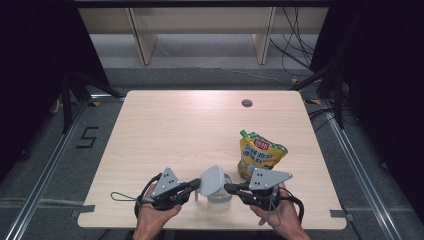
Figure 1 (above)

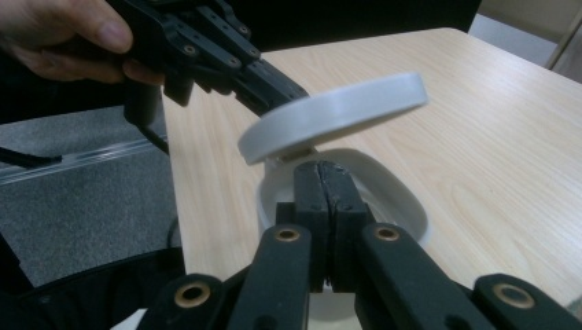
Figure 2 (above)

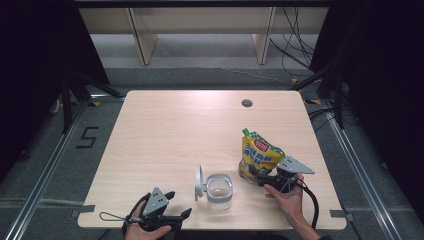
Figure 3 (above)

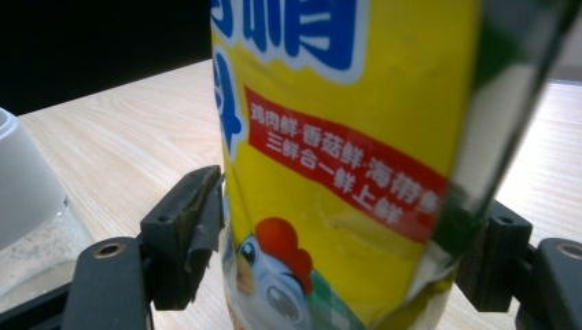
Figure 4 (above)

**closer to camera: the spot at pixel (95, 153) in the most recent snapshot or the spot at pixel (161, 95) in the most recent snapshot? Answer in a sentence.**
Between the spot at pixel (161, 95) in the most recent snapshot and the spot at pixel (95, 153) in the most recent snapshot, the nearer to the camera turns out to be the spot at pixel (95, 153) in the most recent snapshot.

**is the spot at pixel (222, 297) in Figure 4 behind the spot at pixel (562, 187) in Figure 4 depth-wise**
Nope.

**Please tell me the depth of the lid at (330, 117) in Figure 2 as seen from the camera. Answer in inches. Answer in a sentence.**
The distance between the lens and the lid at (330, 117) in Figure 2 is 5.5 in.

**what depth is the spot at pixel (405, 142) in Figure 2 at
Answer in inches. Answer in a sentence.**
The depth of the spot at pixel (405, 142) in Figure 2 is 13.3 in.

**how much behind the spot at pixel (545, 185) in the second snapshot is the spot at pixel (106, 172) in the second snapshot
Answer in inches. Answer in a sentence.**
The range offset of the spot at pixel (106, 172) in the second snapshot beyond the spot at pixel (545, 185) in the second snapshot is 37.4 in.

